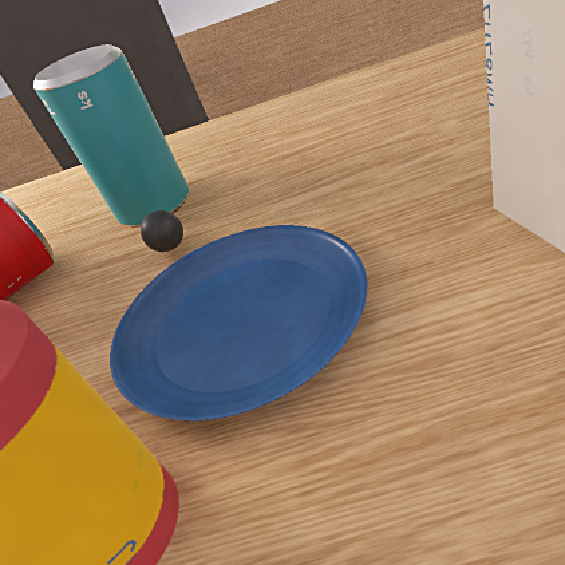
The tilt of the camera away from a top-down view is 53°.
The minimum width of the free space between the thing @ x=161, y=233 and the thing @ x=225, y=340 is 2.5 centimeters.
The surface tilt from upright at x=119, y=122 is 0°.
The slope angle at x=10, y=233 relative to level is 71°.
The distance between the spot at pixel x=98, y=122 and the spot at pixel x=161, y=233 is 8.8 centimeters.
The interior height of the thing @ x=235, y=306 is 0.9 centimeters.
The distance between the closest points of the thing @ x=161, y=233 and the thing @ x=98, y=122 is 2.8 centimeters.
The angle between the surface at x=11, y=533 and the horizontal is 90°.
